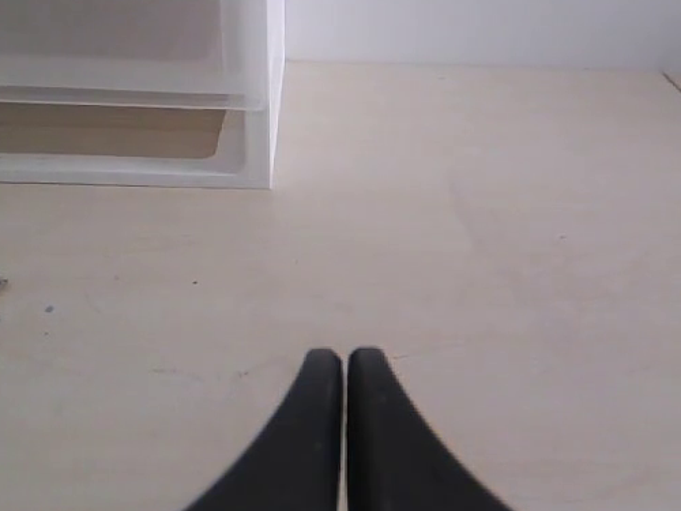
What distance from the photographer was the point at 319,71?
0.592 meters

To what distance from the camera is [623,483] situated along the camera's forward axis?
0.247 m

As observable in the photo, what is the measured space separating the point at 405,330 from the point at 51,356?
0.501ft

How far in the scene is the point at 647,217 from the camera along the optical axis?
0.401 metres

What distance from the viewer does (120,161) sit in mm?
421

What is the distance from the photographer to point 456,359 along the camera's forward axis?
29.5cm

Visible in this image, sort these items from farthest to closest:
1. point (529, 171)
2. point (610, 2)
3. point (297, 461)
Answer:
point (610, 2)
point (529, 171)
point (297, 461)

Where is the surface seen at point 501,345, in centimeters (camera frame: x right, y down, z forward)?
(7.2, 4.0, 30.3)

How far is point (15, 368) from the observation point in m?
0.283

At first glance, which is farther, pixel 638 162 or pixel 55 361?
pixel 638 162

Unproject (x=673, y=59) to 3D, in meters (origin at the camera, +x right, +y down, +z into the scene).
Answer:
(0.319, -0.188, 0.633)

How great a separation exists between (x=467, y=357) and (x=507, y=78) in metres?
0.376

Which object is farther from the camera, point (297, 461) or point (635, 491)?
point (635, 491)

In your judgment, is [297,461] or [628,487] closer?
[297,461]

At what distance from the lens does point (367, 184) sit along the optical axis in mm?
424

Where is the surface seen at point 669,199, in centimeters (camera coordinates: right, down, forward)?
(20.7, -3.5, 41.9)

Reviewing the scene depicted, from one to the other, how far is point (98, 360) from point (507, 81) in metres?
0.439

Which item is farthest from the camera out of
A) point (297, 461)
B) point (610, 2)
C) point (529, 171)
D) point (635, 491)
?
point (610, 2)

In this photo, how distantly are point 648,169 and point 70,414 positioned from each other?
38.5 centimetres

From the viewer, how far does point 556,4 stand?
0.607 metres

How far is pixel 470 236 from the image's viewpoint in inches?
14.90

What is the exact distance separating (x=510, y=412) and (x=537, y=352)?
41mm

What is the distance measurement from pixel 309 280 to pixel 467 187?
140mm
